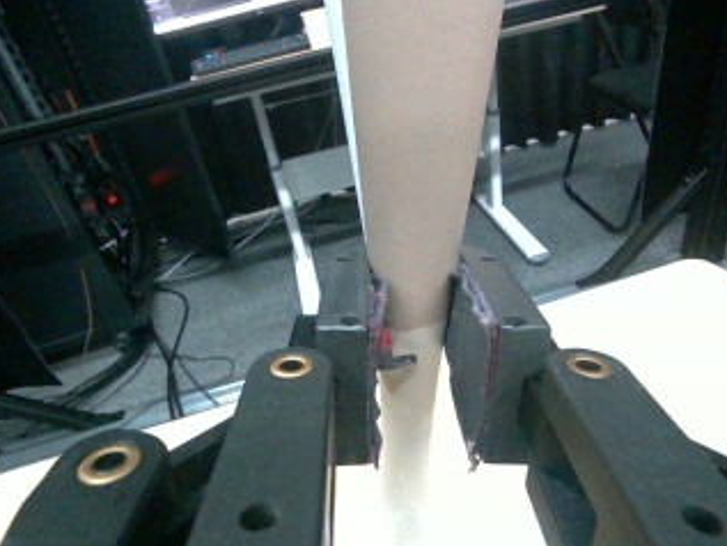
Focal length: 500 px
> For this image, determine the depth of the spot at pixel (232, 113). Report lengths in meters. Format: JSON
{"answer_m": 1.76}
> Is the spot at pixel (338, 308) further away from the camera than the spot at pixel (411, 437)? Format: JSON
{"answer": false}
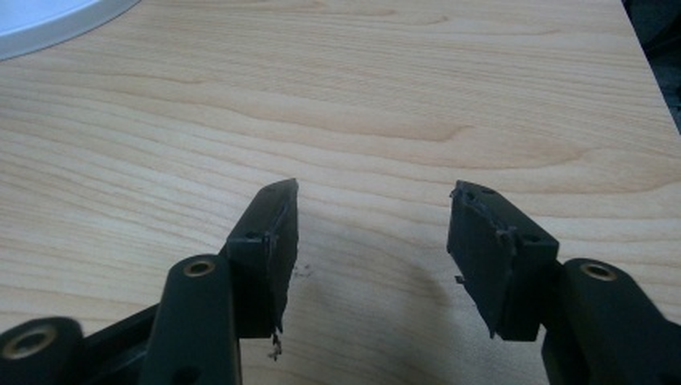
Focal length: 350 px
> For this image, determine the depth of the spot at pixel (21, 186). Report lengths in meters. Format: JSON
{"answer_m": 0.14}
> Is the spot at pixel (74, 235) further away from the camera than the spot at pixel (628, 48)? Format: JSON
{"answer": false}
